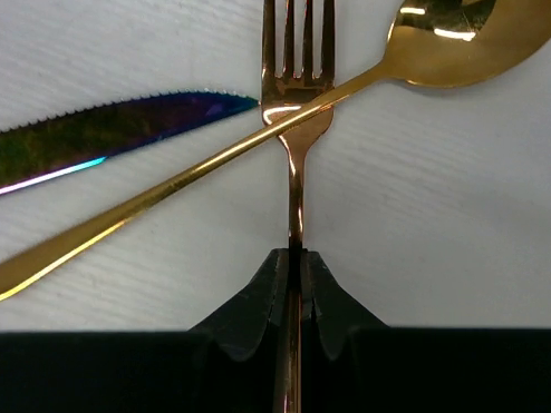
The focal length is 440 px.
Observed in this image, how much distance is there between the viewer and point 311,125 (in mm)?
143

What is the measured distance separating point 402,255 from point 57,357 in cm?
14.5

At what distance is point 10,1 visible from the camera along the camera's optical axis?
135mm

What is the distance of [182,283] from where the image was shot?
161 mm

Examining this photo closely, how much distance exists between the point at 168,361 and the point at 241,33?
12.8 centimetres

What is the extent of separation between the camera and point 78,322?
0.162 meters

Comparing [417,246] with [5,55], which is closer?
[5,55]

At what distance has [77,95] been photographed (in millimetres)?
143

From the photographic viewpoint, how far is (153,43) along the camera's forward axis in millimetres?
140

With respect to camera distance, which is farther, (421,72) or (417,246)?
(417,246)

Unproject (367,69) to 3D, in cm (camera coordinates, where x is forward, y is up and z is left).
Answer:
(14.6, 4.6, -3.1)

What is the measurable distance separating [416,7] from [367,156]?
5.0cm

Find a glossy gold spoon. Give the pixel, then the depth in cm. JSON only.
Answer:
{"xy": [482, 11], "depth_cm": 13.3}

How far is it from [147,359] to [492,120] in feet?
0.506

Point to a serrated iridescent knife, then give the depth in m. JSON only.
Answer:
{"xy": [86, 139], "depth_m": 0.145}

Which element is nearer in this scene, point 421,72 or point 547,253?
point 421,72

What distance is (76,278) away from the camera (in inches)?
6.21

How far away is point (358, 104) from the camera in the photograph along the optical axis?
5.87 inches

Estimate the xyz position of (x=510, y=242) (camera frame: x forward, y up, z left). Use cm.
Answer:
(16.5, -1.4, -9.0)
